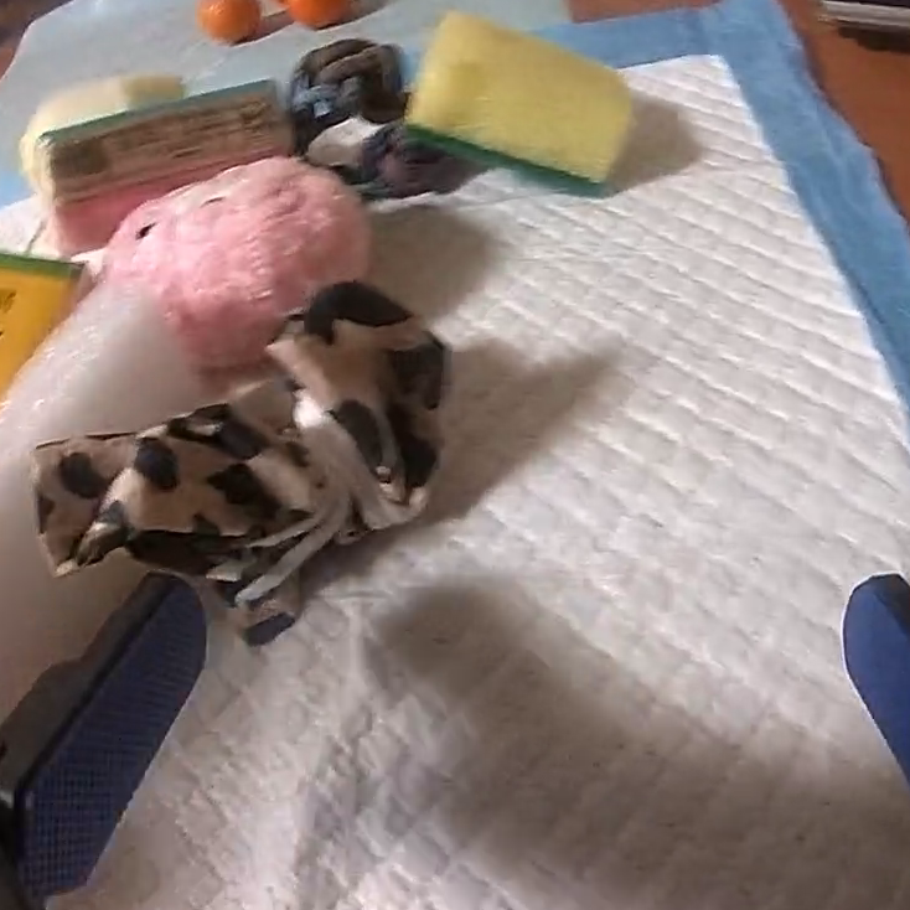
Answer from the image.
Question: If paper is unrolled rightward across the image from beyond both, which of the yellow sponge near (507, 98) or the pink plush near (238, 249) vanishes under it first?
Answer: The pink plush

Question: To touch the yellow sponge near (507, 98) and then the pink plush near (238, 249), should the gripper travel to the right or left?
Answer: Left

